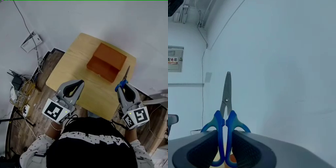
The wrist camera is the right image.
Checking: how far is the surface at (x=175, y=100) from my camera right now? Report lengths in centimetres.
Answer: 71.8 centimetres
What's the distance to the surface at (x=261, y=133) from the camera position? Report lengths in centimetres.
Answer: 49.2 centimetres
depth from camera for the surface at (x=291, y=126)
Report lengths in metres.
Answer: 0.379 metres
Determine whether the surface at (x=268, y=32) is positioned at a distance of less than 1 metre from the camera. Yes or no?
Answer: yes
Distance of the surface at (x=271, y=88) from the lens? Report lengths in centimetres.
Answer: 48.8 centimetres
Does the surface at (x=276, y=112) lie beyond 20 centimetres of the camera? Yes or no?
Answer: yes
